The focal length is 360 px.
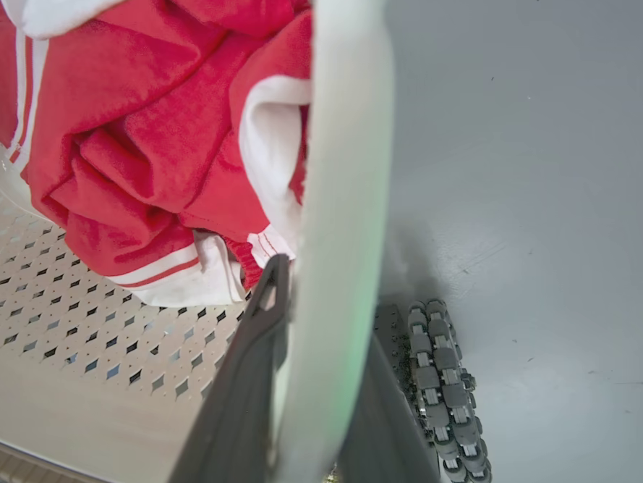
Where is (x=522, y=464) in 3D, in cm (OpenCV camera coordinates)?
(30.4, 33.7, 54.3)

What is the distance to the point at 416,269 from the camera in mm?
426

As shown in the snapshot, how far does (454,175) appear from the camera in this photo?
37.5 centimetres

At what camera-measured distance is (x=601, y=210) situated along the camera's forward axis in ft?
1.211

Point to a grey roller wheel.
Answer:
[446, 392]

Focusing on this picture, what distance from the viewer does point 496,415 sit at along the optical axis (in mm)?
508

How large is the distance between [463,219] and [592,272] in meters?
0.152

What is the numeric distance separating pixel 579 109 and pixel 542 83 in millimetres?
44

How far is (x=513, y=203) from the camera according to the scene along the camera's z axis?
0.377 meters

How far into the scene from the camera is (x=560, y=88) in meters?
0.327

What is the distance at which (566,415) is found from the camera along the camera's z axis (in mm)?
488

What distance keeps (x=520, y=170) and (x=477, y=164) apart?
0.138 feet

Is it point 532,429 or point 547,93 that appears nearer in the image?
point 547,93

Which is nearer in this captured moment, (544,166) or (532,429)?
(544,166)

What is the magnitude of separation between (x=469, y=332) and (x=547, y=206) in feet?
0.565

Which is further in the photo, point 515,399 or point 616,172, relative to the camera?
point 515,399

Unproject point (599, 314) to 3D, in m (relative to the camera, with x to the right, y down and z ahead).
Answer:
(0.315, 0.083, 0.416)

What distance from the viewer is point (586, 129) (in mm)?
342
